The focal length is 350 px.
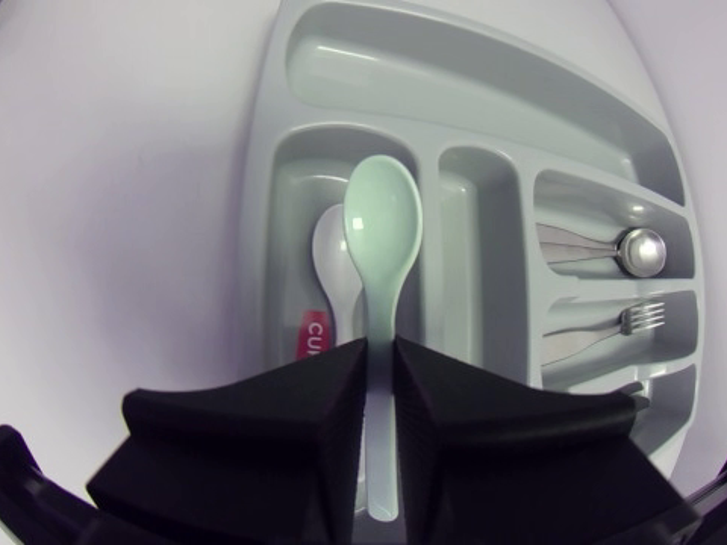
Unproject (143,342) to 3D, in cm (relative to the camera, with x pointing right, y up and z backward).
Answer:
(-9.8, -3.2, -12.8)

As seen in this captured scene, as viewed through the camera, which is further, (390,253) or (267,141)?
(267,141)

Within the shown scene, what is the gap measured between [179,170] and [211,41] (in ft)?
0.27

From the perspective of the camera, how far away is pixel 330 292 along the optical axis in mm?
151

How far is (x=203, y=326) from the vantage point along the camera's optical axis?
13.8cm

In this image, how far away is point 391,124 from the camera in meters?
0.13

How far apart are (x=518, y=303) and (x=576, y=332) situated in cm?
9.8

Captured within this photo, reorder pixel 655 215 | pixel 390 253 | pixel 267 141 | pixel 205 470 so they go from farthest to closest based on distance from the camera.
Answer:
pixel 655 215 > pixel 267 141 > pixel 390 253 > pixel 205 470

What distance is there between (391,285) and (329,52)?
150mm

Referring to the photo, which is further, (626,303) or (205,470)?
(626,303)

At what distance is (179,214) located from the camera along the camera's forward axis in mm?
139

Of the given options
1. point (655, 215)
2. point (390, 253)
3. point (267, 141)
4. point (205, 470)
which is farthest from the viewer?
point (655, 215)

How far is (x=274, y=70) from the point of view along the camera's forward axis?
0.12 meters

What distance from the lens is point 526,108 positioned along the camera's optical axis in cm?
21.3

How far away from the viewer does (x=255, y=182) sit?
0.12 meters

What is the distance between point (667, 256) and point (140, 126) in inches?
15.91

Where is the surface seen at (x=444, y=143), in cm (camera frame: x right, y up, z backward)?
(3.4, 5.5, -13.7)

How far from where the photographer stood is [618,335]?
218 millimetres

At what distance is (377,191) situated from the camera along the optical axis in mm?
104

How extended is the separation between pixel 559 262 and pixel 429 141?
0.13 meters

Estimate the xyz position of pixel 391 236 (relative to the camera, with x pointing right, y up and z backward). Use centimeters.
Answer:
(0.8, 1.0, -10.0)

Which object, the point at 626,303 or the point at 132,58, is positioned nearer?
the point at 132,58

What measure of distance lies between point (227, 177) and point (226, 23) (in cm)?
10.4
